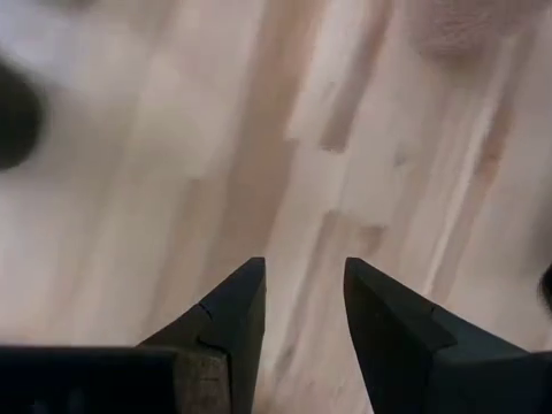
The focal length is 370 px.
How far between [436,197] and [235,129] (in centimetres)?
14.9

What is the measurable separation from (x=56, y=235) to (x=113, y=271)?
0.049m

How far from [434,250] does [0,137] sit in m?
0.292

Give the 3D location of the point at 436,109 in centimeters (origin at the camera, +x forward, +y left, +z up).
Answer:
(25.9, -11.2, 6.8)

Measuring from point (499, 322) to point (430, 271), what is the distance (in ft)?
0.199

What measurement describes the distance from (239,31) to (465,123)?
0.170 m

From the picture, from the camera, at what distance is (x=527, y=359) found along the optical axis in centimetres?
4.0

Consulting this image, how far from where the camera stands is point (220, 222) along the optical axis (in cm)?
26.5

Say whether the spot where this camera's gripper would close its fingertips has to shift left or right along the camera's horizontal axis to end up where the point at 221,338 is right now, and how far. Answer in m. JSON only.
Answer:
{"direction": "left", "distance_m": 0.019}

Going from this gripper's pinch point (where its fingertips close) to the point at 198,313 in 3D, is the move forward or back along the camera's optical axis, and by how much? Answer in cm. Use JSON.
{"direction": "back", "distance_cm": 3.8}

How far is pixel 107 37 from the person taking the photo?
0.265 meters

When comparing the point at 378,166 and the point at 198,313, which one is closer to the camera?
the point at 198,313

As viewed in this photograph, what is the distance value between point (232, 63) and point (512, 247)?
235 millimetres

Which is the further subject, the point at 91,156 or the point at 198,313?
the point at 91,156

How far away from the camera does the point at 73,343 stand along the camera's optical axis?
271 millimetres

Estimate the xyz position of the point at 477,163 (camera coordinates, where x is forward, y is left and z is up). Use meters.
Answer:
(0.258, -0.141, 0.030)

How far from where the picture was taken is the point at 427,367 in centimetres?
6.1

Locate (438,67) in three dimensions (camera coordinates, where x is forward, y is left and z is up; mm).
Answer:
(258, -113, 97)

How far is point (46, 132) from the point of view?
10.53 inches

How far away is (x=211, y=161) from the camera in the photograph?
26.5 cm

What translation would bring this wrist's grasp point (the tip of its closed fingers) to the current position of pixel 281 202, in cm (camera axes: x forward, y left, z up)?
(15.4, 0.7, 2.3)

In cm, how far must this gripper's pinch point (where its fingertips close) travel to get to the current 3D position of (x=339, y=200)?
15.9

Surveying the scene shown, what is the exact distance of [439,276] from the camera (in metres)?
0.261

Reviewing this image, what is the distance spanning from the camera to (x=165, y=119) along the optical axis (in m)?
0.265

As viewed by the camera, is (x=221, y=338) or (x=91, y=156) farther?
(x=91, y=156)
